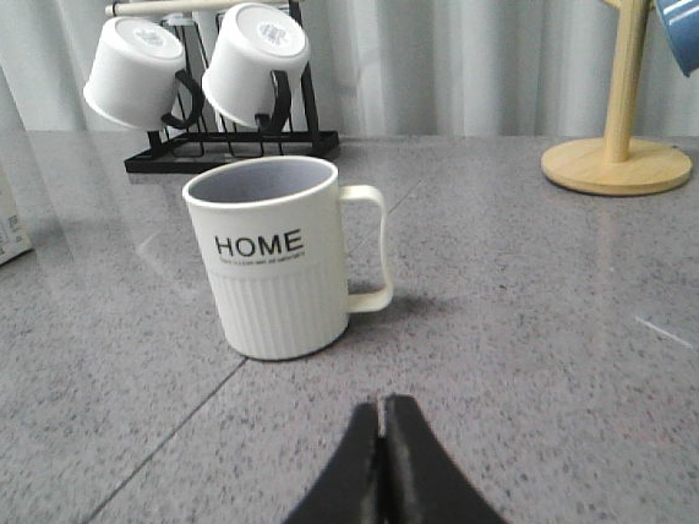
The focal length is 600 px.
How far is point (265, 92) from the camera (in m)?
0.582
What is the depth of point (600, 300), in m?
0.368
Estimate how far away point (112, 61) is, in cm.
60.7
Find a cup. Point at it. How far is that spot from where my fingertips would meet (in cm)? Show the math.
Where the fingertips would meet: pixel (390, 445), depth ~ 11.7 cm
Cup: pixel (265, 214), depth ~ 29.0 cm
Ahead = object depth - fingertip depth = 29.0 - 11.7 = 17.3 cm
Right of the fingertips ~ -5.6 cm
Down from the fingertips ~ -6.3 cm
Total distance = sqrt(ahead**2 + right**2 + down**2) = sqrt(17.3**2 + (-5.6)**2 + (-6.3)**2) = 19.2 cm
